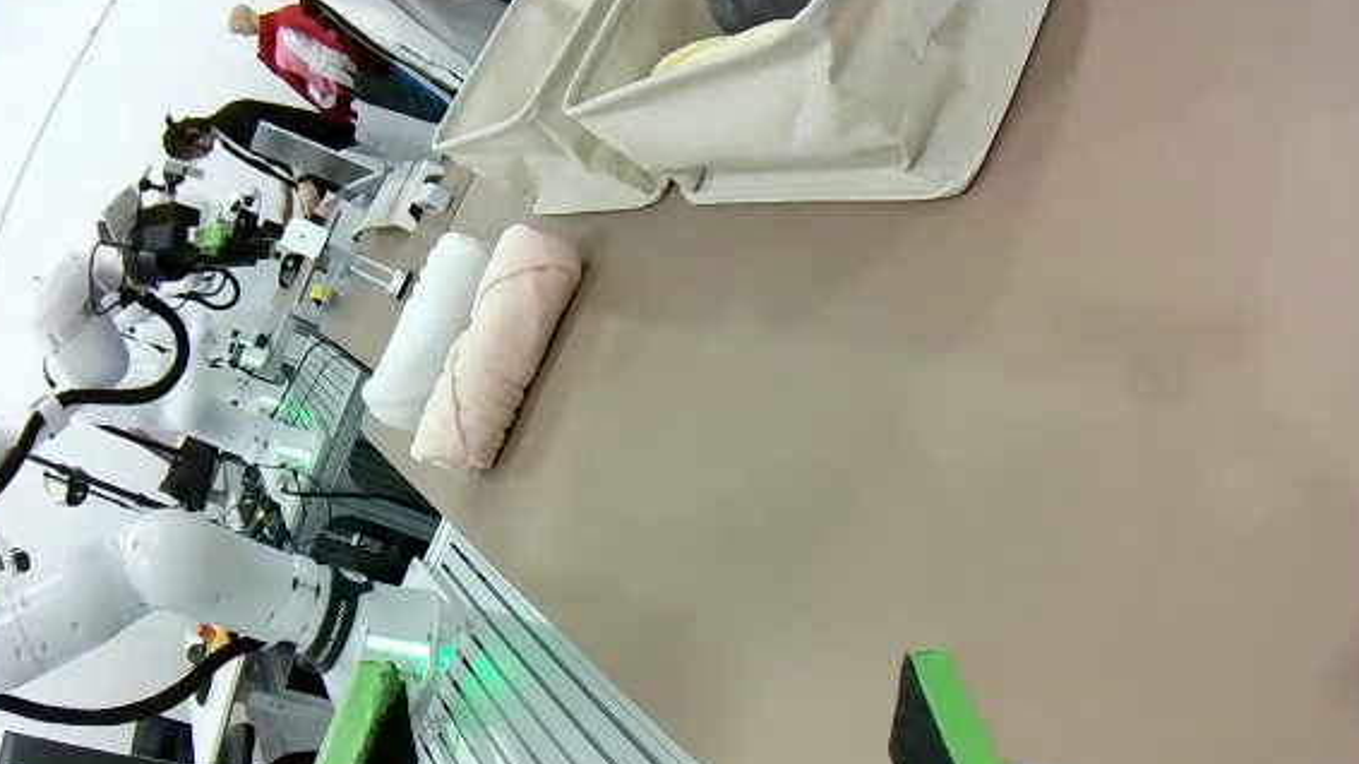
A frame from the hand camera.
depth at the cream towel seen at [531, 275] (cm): 68.7
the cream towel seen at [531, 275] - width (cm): 7.0
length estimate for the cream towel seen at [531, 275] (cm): 21.1
